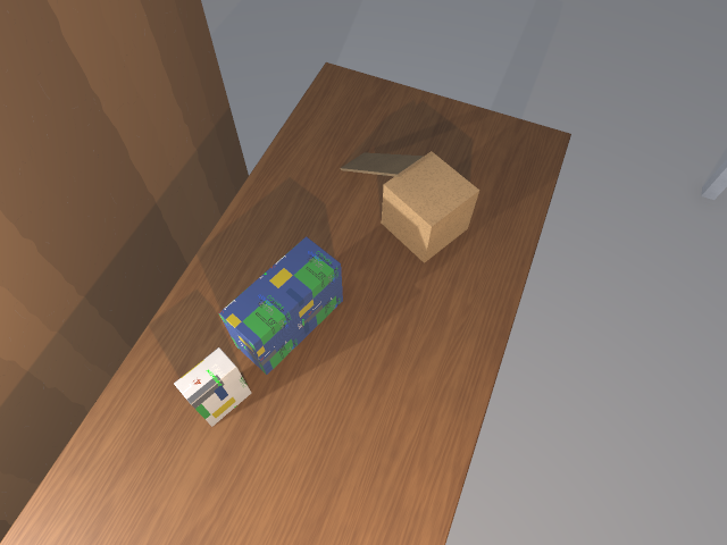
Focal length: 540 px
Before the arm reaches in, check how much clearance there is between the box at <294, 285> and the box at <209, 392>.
3.1 cm
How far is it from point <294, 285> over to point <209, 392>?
18.1 cm
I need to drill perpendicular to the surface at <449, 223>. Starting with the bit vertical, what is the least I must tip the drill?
90°
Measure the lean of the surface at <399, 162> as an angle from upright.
52°
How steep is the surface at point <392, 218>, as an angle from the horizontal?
90°
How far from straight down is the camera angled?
30°
